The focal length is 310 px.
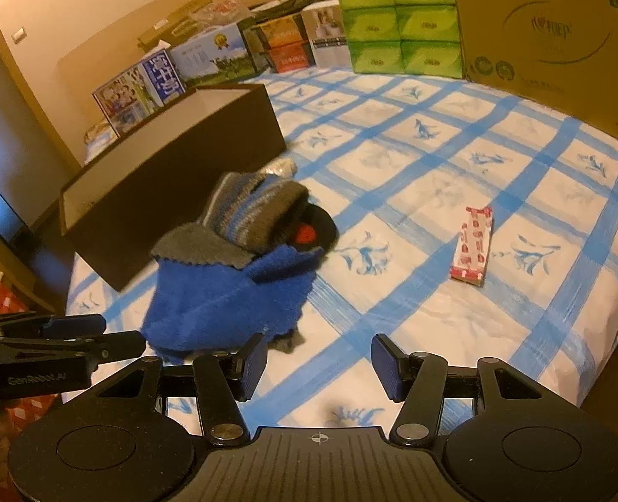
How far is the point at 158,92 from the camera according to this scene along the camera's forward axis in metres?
0.88

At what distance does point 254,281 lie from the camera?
30.8cm

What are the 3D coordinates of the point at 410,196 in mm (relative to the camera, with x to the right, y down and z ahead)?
(114, -62, 340)

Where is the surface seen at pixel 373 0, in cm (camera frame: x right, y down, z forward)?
(13.0, -53.8, 50.6)

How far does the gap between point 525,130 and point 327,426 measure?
0.47 metres

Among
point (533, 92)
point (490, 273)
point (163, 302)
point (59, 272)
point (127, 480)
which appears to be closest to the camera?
point (127, 480)

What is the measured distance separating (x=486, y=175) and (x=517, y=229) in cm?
9.2

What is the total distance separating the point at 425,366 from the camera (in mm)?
84

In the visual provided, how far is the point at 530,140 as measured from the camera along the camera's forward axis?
1.139 ft

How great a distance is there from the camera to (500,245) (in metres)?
0.26

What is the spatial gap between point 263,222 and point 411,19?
1.797 ft

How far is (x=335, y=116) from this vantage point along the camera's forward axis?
52.9cm

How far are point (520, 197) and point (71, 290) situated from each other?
0.68 metres

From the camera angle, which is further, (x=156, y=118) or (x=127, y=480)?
(x=156, y=118)

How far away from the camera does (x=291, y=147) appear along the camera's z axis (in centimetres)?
49.2

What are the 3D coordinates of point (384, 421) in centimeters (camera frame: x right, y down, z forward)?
(5.3, 12.2, 19.8)

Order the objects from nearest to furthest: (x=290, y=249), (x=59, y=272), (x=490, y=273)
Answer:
(x=490, y=273) → (x=290, y=249) → (x=59, y=272)

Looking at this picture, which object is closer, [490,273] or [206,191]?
[490,273]

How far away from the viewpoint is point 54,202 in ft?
7.45

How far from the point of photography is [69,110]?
4.117 ft

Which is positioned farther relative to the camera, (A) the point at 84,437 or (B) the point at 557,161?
(B) the point at 557,161

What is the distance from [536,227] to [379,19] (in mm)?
557

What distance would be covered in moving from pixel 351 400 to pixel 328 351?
0.05 metres
